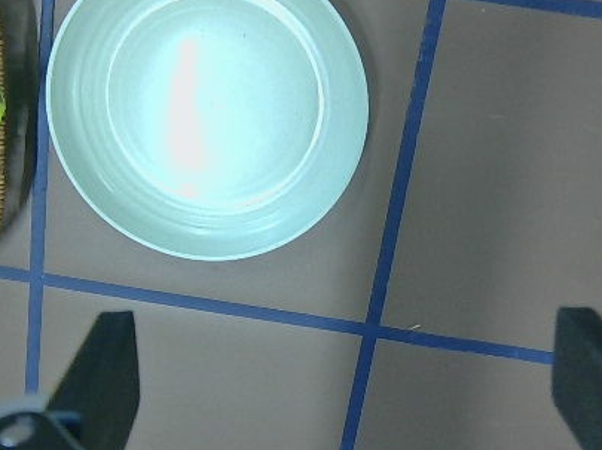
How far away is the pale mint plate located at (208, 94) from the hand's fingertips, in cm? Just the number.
29.5
